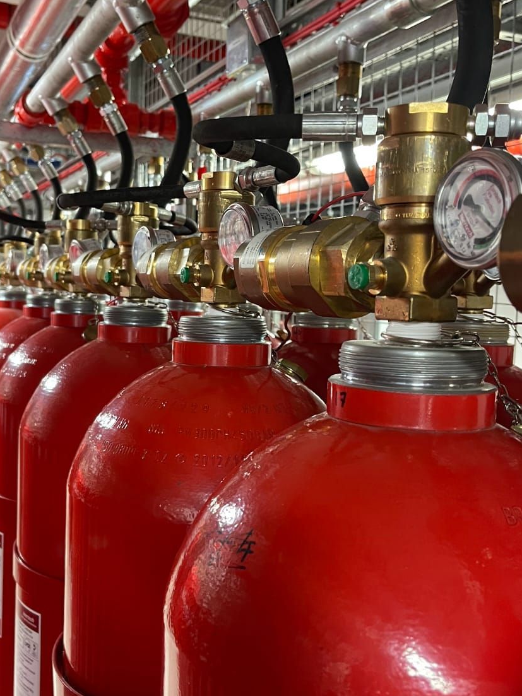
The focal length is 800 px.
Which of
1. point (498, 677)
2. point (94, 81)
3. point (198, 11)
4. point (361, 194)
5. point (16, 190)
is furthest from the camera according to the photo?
point (16, 190)

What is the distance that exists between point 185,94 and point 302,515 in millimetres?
797

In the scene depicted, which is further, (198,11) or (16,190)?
(16,190)

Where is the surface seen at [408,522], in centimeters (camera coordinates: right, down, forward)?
(7, 9, 40)

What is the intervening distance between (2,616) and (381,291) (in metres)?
0.98

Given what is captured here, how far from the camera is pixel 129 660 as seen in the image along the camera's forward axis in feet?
2.25

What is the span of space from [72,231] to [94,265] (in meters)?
0.23

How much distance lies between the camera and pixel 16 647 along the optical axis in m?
1.00

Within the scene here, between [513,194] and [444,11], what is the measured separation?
2.53ft

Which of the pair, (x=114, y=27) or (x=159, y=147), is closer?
(x=114, y=27)

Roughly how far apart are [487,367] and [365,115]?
0.65ft

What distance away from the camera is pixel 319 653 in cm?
38

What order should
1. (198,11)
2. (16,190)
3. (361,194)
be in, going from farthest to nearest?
(16,190), (198,11), (361,194)

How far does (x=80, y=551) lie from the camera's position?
2.33ft

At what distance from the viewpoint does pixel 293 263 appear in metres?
0.58

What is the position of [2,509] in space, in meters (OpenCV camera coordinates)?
(-0.41, 0.25, 1.24)

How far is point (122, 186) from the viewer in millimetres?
1267

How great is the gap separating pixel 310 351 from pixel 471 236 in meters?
0.62

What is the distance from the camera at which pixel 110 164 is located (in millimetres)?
2083

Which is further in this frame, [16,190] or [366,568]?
[16,190]

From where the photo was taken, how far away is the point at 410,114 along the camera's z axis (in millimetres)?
480

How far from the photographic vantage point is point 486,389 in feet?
1.58

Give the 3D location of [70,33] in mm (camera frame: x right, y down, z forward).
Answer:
(-573, -946, 2381)
